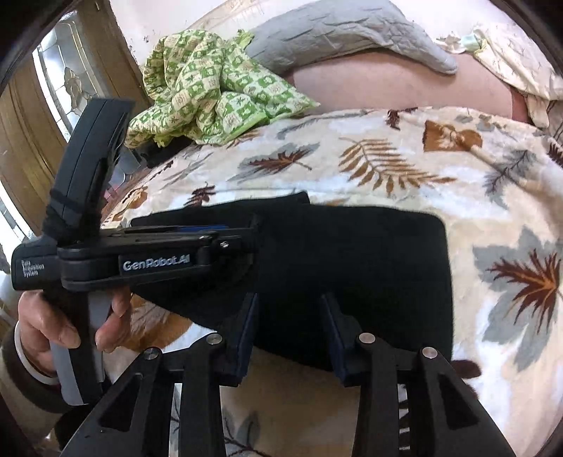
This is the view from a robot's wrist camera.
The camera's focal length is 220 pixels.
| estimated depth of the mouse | No mouse visible. |
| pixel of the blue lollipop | Not in frame. |
| green checked cloth position in the image | (211, 91) |
